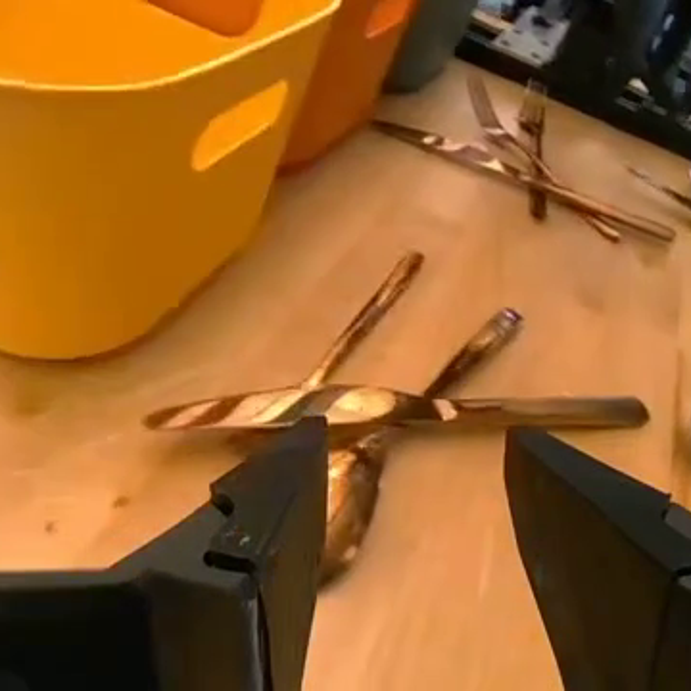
What's the forward offset of the long copper handle at 407,267 from the fingertips along the tool axis? A rough figure will do. Reply in plain English.
Only counting the approach direction, the long copper handle at 407,267 is forward of the fingertip plane by 23 centimetres.

